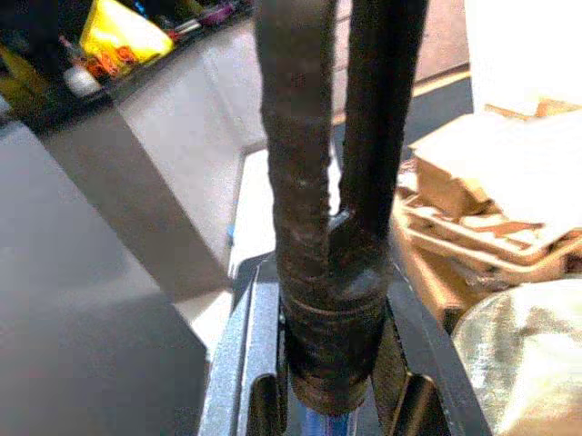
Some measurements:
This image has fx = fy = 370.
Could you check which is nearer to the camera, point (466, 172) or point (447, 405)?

Point (447, 405), I think.

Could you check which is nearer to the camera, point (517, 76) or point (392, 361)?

Point (392, 361), I think.

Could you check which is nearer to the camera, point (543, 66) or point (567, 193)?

Point (567, 193), I think.

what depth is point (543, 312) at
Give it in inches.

Roughly 17.5 inches.

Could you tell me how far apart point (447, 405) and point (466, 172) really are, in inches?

Looks like 27.7 inches.

